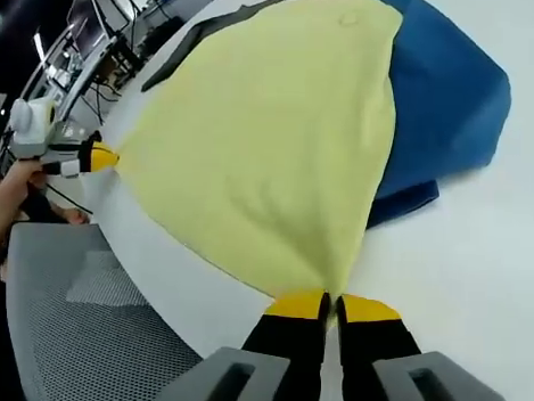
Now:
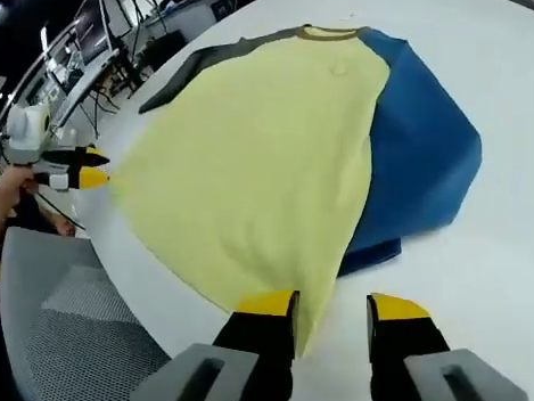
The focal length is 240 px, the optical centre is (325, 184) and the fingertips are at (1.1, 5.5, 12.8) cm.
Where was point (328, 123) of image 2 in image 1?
[342, 70]
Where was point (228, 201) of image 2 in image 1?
[238, 160]
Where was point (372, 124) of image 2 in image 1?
[391, 66]
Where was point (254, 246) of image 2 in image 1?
[270, 205]
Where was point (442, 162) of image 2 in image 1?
[470, 101]
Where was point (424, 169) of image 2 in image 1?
[453, 107]
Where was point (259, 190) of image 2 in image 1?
[271, 145]
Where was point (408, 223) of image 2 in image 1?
[442, 164]
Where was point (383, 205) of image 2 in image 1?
[412, 146]
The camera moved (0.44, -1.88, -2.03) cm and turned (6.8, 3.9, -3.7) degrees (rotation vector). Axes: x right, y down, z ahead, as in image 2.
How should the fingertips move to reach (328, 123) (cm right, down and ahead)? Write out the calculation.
Same point in image 1: (342, 70)
Lens distortion: too large to triangulate
Estimated depth ≈ 23.6 cm
Right of the camera = (x - centre x) × depth / focal length = (328 - 325) × 23.6 / 240 = 0.3 cm
Down from the camera = (y - centre y) × depth / focal length = (123 - 184) × 23.6 / 240 = -6.0 cm
From the fingertips = (right, down, depth) - fingertips = (0.3, -6.0, 23.6) - (1.1, 5.5, 12.8) = (-0.8, -11.5, 10.8) cm
Is that point where the fingertips would close? no
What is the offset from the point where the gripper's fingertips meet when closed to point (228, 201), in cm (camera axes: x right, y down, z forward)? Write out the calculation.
Same point in image 1: (238, 160)
Lens distortion: too large to triangulate
Estimated depth ≈ 20.9 cm
Right of the camera ≈ -9.0 cm
Down from the camera ≈ 1.6 cm
From the fingertips = (right, down, depth) - fingertips = (-9.0, 1.6, 20.9) - (1.1, 5.5, 12.8) = (-10.1, -3.9, 8.1) cm
Is that point where the fingertips would close? no
